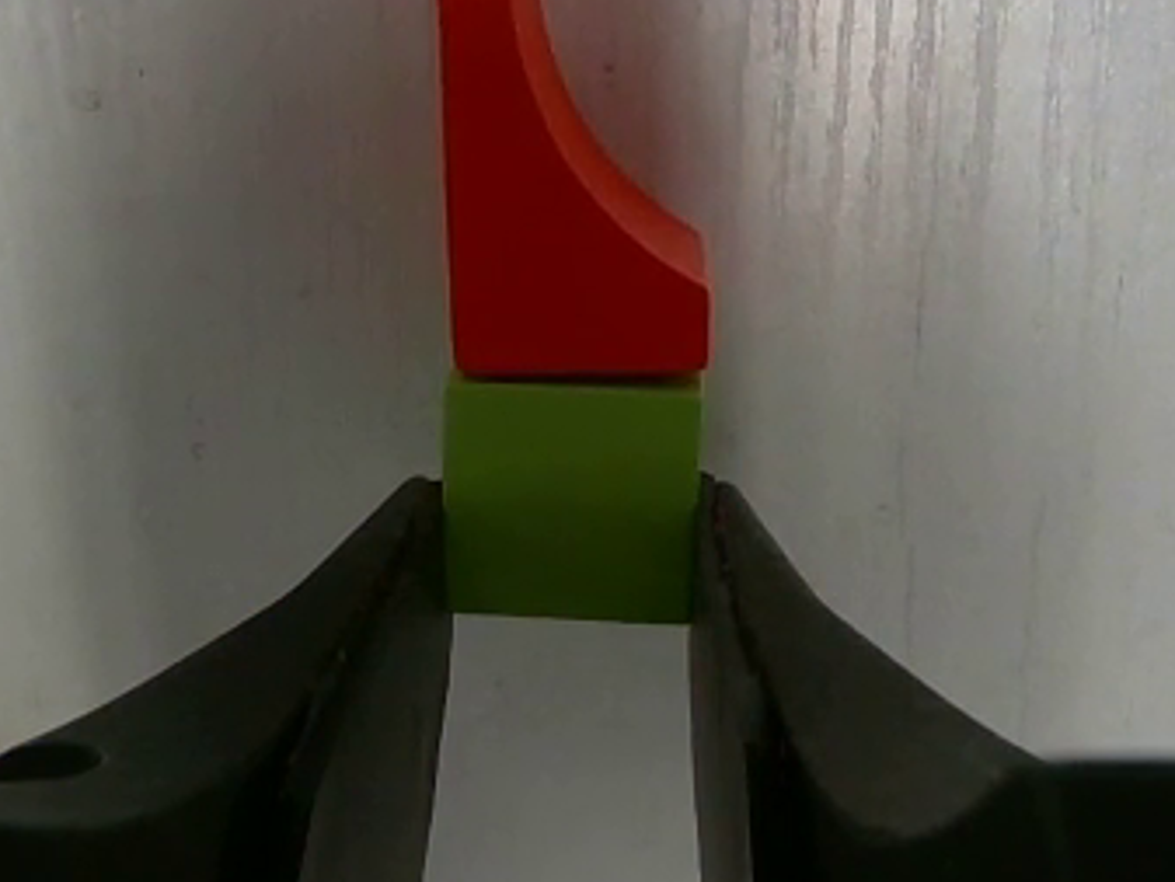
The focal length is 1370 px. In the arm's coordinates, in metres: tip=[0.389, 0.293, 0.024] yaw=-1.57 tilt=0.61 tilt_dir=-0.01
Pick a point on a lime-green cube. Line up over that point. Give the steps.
Lime-green cube: pixel (573, 479)
Spot straight below the gripper: (574, 514)
Gap right in the picture ≈ 0.001 m
Gap up in the picture ≈ 0.010 m
Picture right, in the arm's axes = (cos(yaw), sin(yaw)) = (cos(-1.57), sin(-1.57)) = (0.001, -1.000)
Picture up, in the arm's axes = (-sin(yaw), cos(yaw)) = (1.000, 0.001)
Move = gap right * picture right + gap up * picture up = 0.001 * (0.001, -1.000) + 0.010 * (1.000, 0.001) = (0.010, -0.001) m
Goal = tip + move = (0.389, 0.293) + (0.010, -0.001) = (0.399, 0.292) m
Distance to move = sqrt(0.010^2 + (-0.001)^2) = 0.010 m
Already lined up (within 0.02 m)? 0.010 < 0.02, so yes
